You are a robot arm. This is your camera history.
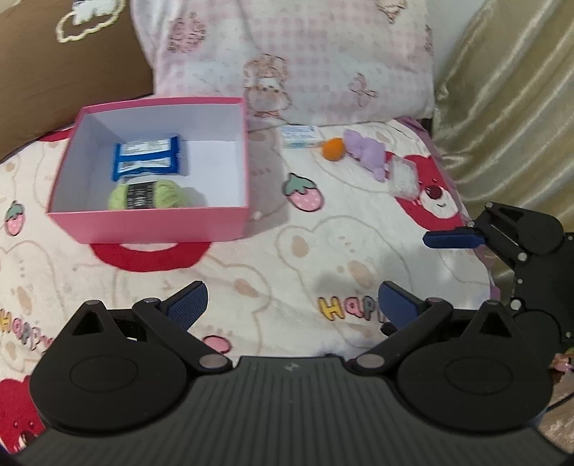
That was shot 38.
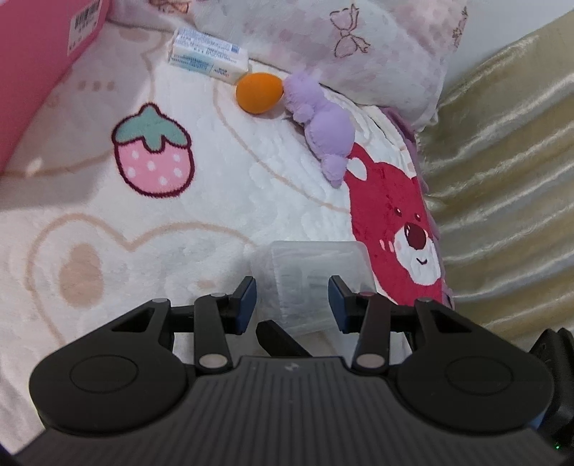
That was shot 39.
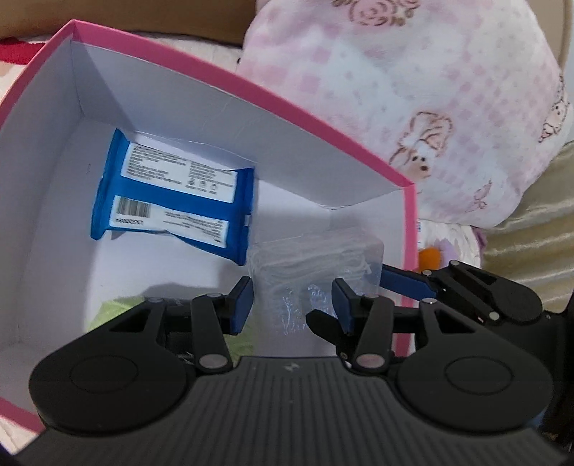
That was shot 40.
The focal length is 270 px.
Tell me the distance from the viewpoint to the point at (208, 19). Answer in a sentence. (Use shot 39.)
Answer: The distance between the camera and the point at (208, 19) comes out to 8 inches.
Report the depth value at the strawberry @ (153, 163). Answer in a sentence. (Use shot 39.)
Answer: The range from the camera to the strawberry @ (153, 163) is 7 inches.
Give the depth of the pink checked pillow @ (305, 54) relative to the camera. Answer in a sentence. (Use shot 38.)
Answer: Seen from the camera, the pink checked pillow @ (305, 54) lies at a depth of 17 inches.
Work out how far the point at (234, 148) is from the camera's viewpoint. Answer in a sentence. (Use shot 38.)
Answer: The point at (234, 148) sits 19 inches from the camera.
